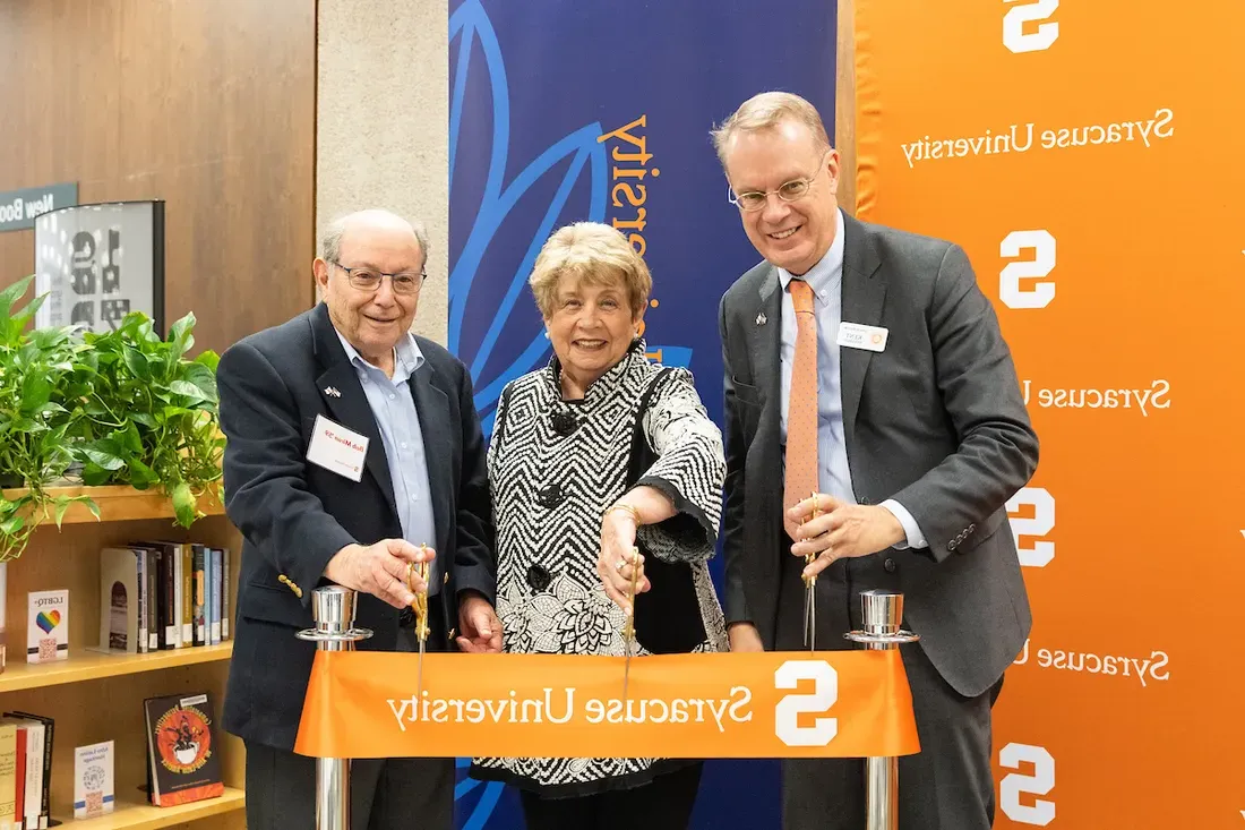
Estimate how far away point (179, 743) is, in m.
3.404
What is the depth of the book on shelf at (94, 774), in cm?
325.8
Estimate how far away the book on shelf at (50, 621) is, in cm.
316.8
